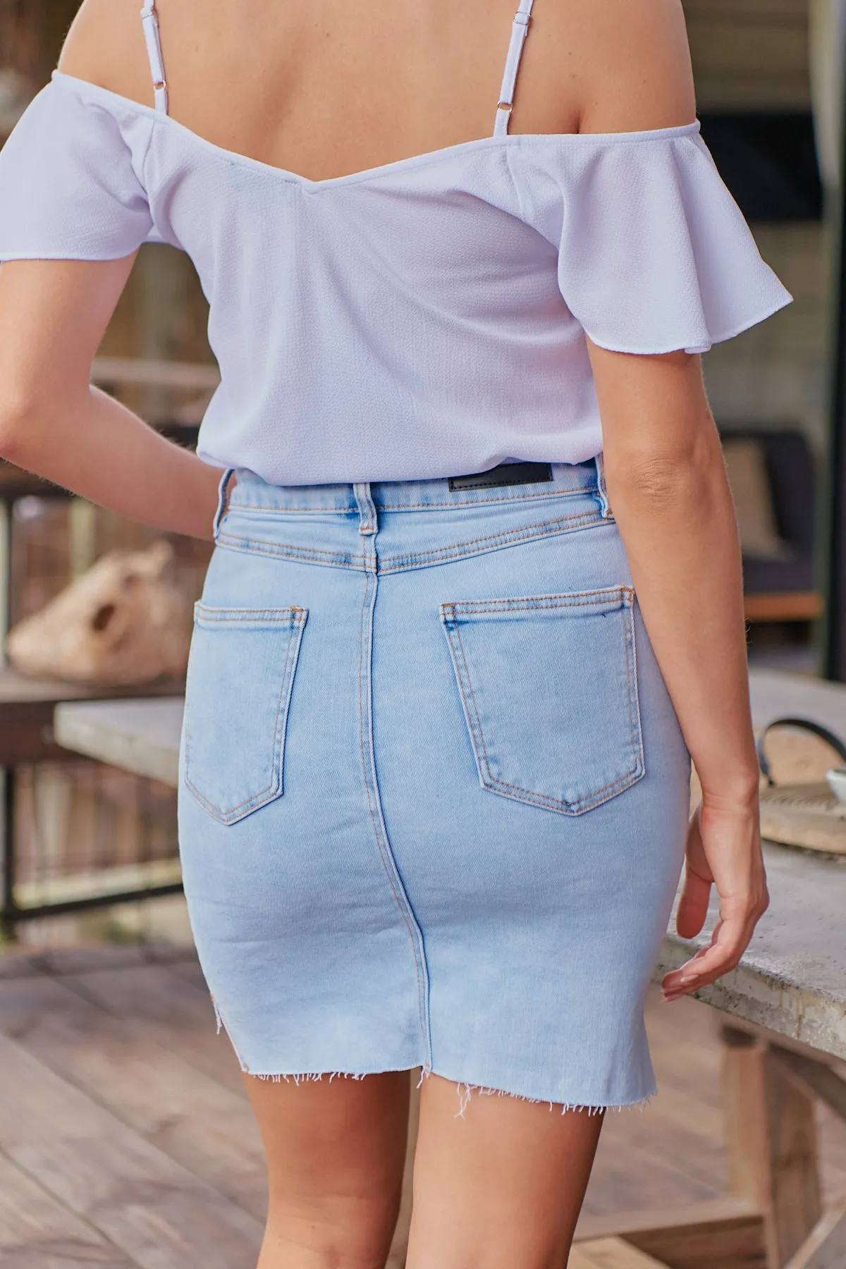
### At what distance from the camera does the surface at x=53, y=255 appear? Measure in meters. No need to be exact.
1.90 m

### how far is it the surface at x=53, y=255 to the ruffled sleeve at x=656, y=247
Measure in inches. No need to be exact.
20 in

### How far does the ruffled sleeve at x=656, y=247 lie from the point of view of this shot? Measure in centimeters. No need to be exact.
173 cm

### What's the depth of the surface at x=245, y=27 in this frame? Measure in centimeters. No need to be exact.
175 cm

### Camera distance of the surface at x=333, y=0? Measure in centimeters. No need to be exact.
172 cm

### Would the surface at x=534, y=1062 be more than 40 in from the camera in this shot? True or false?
True

